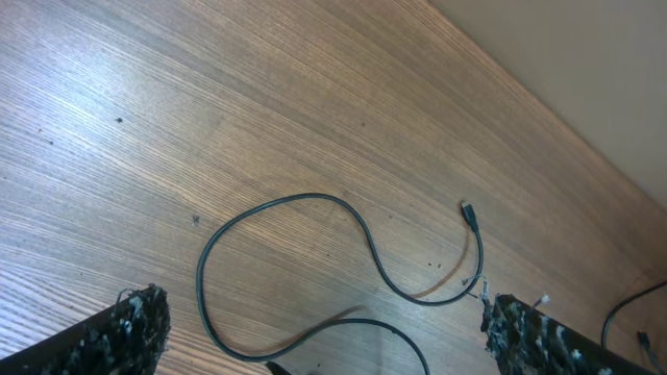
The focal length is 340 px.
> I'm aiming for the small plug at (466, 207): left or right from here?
Right
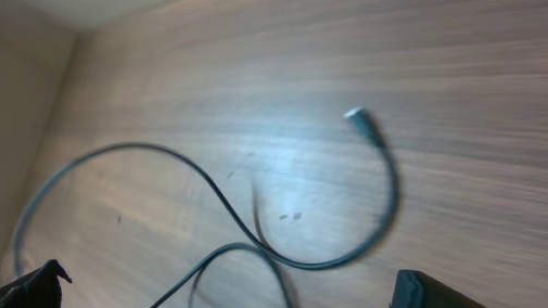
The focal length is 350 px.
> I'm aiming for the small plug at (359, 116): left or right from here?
Right
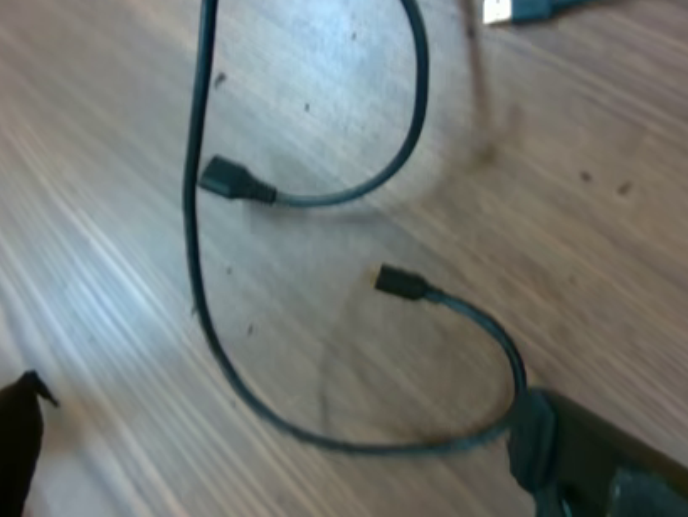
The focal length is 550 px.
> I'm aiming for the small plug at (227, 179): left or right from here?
Left
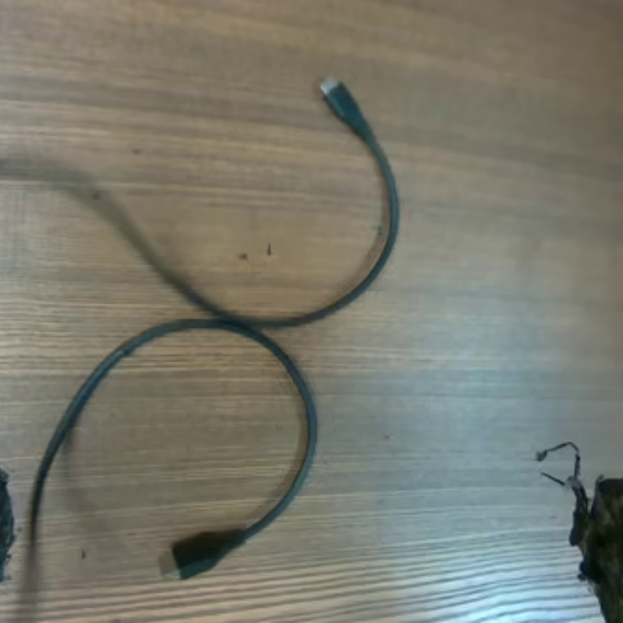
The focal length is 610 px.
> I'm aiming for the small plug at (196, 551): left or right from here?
Left
